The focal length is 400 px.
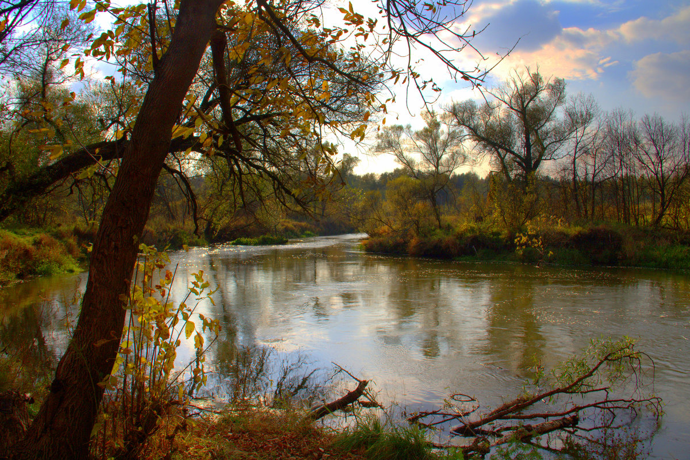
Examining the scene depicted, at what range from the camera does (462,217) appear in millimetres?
26875

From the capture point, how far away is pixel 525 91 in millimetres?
24969

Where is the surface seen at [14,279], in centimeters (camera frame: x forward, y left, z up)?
(1292, 1058, -157)

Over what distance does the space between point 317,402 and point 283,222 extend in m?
34.6

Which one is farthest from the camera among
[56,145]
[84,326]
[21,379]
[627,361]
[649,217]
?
[649,217]

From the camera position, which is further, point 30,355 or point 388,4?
point 30,355

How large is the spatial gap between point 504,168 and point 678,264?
11383 millimetres

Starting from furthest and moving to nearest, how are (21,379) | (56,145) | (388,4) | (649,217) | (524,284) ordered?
(649,217)
(524,284)
(21,379)
(388,4)
(56,145)

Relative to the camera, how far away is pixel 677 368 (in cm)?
619

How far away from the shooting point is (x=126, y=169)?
2.19m

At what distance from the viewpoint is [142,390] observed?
8.32ft

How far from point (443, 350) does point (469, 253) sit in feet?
56.8

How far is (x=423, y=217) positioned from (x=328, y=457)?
24778mm

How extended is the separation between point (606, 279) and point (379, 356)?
11968 mm

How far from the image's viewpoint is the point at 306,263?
66.2 feet

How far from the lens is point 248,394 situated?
16.1 feet

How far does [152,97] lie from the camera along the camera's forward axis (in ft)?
7.36

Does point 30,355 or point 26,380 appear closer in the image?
point 26,380

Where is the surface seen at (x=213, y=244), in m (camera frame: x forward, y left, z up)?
(29.81, 9.69, -1.08)

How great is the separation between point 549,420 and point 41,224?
2186 cm

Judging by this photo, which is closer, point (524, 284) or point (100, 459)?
point (100, 459)

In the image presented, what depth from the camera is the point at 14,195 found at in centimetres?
603

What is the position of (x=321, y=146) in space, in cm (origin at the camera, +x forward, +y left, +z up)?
(263, 16, 54)
